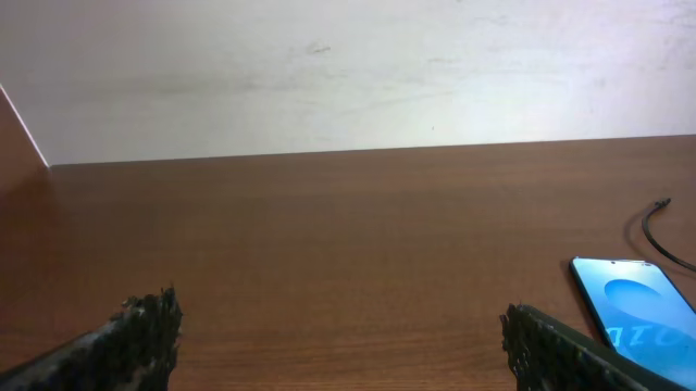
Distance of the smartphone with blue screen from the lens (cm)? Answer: Approx. 28.8 centimetres
